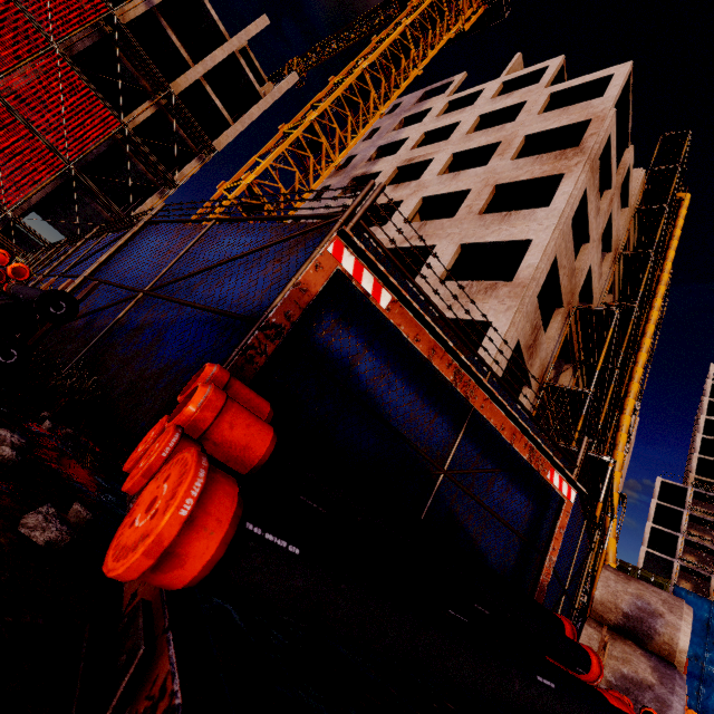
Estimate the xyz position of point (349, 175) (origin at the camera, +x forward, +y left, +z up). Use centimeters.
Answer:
(2638, 54, 1339)

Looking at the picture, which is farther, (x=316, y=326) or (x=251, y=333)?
(x=316, y=326)

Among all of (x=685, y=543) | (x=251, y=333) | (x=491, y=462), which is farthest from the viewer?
(x=685, y=543)

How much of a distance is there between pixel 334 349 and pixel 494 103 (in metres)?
26.0

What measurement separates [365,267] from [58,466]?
77.6 inches

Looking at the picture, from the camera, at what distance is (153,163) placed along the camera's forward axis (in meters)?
22.9

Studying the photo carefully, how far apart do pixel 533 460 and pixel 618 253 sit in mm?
23034

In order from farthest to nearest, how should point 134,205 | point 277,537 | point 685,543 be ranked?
point 685,543 > point 134,205 > point 277,537

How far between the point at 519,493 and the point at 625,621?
4.71 metres

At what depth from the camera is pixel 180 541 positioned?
68 centimetres

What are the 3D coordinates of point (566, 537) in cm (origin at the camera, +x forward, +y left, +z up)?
(485, -284, -245)

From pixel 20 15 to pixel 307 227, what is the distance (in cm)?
2639

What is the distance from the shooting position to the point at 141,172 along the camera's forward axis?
946 inches

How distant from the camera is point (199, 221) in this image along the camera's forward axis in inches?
165

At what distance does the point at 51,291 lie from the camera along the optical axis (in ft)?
7.34

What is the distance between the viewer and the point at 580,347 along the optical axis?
59.9ft

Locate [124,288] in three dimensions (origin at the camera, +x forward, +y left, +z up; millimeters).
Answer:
(3867, 2520, 743)

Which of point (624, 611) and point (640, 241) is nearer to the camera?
point (624, 611)

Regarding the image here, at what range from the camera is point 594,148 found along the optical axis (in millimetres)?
14719

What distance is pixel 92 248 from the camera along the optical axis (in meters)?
6.43

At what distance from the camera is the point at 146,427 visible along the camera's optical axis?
2.35 metres

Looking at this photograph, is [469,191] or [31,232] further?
[31,232]

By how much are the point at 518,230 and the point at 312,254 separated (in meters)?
13.5
